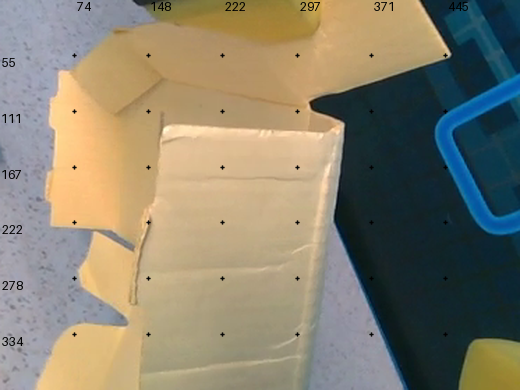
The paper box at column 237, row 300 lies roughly 20 mm from the fingertips.
